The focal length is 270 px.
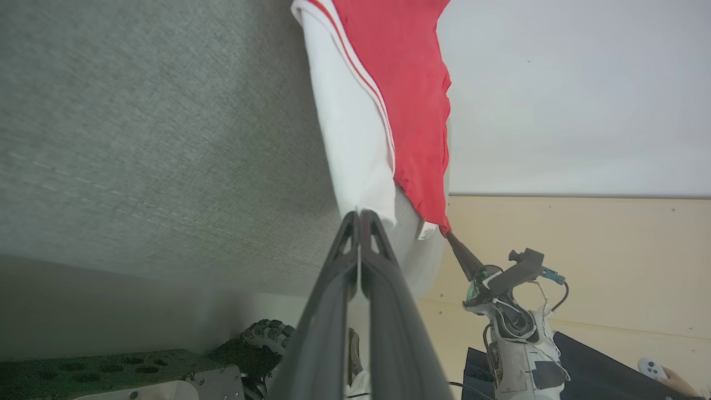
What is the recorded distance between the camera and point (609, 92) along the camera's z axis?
70.8cm

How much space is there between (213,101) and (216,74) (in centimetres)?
1.4

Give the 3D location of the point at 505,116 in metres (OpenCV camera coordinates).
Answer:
(0.482, -0.309, 0.860)

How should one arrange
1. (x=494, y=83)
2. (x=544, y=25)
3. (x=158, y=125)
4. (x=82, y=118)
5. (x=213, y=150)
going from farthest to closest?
(x=494, y=83) > (x=544, y=25) > (x=213, y=150) > (x=158, y=125) > (x=82, y=118)

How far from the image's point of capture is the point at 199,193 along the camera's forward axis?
0.14 metres

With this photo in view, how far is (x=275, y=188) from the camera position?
0.18 metres

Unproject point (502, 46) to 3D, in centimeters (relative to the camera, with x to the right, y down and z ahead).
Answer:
(36.3, -41.0, 65.2)

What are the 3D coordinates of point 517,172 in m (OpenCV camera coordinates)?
(0.687, -0.167, 1.134)

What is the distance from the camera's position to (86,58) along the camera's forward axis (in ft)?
0.31

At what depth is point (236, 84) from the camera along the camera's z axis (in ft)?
0.48

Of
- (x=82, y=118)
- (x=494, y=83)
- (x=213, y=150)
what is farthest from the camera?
(x=494, y=83)

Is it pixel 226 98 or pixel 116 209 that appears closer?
pixel 116 209

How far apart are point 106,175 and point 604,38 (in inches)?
36.24

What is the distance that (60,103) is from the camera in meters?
0.09

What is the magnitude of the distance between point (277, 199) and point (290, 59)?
0.309ft

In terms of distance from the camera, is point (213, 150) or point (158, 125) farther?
point (213, 150)

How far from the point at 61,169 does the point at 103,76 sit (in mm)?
38

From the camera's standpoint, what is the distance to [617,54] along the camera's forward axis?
0.61 m

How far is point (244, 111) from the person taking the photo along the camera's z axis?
0.505 feet

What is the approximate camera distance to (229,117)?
0.480 feet

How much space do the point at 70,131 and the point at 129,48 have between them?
4.1 cm

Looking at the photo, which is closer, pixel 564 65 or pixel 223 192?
pixel 223 192

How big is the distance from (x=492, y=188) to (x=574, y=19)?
0.80 metres
